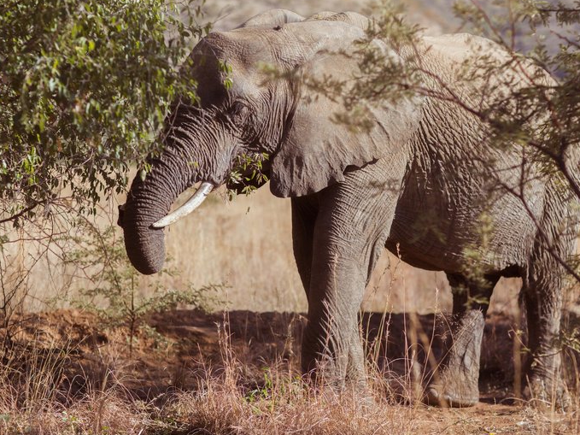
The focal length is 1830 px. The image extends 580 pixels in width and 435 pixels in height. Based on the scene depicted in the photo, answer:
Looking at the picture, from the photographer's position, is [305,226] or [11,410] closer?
[11,410]

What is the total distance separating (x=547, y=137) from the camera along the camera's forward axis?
46.5ft

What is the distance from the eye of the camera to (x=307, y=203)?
597 inches

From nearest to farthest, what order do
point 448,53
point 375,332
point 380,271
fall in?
1. point 448,53
2. point 375,332
3. point 380,271

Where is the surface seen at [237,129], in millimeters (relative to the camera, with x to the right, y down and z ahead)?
(-387, -643, 13356)

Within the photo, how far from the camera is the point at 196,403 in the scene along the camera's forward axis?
43.3 ft

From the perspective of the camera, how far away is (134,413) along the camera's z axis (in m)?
13.5

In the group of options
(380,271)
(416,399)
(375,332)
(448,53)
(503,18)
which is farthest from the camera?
(380,271)

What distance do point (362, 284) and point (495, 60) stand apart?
4.25 meters

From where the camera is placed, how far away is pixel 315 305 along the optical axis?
1371 cm

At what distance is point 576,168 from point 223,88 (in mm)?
3036

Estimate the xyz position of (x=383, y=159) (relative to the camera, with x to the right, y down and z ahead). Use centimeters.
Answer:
(72, -45, 1415)

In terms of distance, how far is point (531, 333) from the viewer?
16549 millimetres

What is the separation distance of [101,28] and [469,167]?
5357mm

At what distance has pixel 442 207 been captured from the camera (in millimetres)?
14978

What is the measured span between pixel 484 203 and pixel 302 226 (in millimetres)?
4542

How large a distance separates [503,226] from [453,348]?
124cm

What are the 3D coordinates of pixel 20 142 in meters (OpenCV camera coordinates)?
(-1.70, -0.47, 11.53)

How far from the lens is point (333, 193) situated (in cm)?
1388

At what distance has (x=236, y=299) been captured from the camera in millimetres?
23731

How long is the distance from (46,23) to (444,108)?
18.4 feet

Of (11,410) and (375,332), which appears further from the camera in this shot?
(375,332)

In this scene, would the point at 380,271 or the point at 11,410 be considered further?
the point at 380,271
